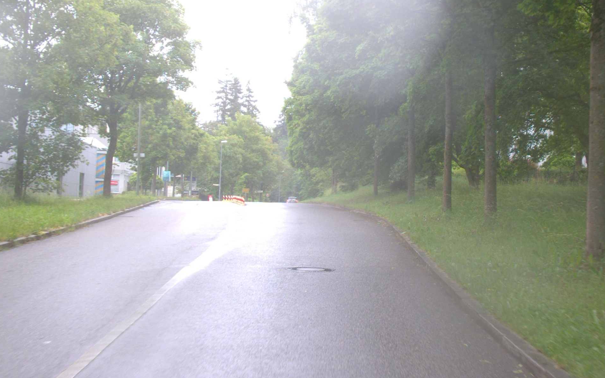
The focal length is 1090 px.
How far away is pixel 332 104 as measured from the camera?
54.8 m

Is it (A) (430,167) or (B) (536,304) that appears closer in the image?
(B) (536,304)

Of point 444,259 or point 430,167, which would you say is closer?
point 444,259

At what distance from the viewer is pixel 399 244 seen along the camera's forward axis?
2235 cm

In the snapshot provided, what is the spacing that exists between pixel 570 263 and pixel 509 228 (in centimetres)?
847

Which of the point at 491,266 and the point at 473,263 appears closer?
the point at 491,266

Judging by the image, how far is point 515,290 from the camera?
12452 mm

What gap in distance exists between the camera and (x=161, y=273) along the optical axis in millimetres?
15304

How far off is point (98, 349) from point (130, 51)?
40656 millimetres

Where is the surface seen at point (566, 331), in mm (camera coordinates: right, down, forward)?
(2246, 1205, 9301)

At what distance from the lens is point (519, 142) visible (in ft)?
90.5

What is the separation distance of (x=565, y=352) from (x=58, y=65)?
32451 millimetres

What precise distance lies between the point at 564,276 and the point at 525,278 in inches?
18.6

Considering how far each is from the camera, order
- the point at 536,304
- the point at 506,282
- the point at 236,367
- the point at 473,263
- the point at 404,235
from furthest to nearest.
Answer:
the point at 404,235
the point at 473,263
the point at 506,282
the point at 536,304
the point at 236,367

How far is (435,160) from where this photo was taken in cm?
4724

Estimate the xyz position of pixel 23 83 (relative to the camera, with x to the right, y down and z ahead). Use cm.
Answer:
(-1007, -380, 3938)

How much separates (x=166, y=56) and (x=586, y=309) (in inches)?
1697

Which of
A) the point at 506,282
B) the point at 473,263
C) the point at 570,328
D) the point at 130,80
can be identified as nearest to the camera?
the point at 570,328

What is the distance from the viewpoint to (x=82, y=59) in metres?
40.3

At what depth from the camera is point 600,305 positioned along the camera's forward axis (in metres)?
10.7

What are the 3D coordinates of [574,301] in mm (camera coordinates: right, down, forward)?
(2791, 1146, 11182)

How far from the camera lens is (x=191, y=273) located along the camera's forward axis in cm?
1534

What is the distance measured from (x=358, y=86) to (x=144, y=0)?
11.4 metres
